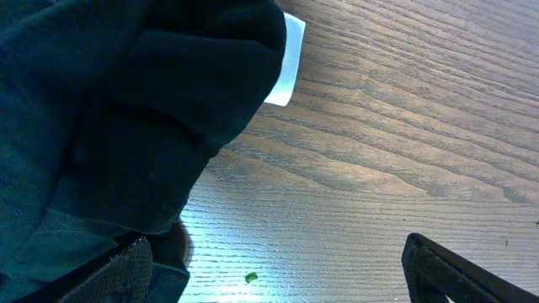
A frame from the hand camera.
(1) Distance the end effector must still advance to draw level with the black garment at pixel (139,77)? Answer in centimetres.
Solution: About 4.9 centimetres.
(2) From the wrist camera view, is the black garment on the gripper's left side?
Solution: Yes.
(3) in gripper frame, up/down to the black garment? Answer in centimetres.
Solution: Up by 5.0 centimetres.
